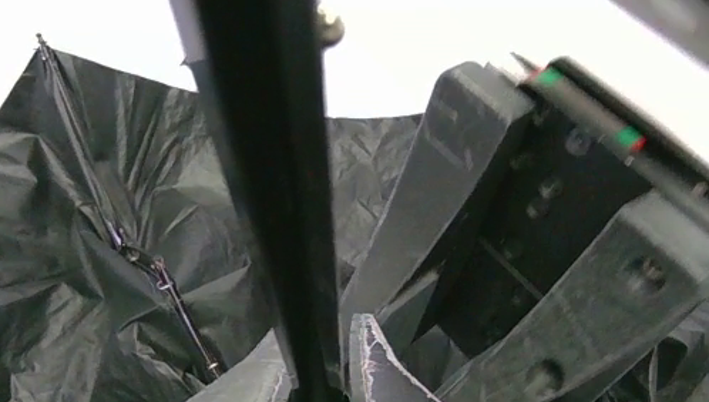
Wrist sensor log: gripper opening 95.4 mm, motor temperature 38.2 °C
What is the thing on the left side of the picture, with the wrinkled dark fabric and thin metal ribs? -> It looks like a black umbrella.
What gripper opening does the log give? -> 95.4 mm
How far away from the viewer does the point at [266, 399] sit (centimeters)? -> 8.7 cm
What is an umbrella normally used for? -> Keeping off the rain
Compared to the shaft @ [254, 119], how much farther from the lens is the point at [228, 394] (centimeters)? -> 4.1 cm
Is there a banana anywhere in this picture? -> No, there is no banana in view.
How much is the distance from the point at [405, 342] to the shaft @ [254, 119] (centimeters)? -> 14.4 cm
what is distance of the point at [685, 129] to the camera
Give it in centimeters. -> 13.3 cm
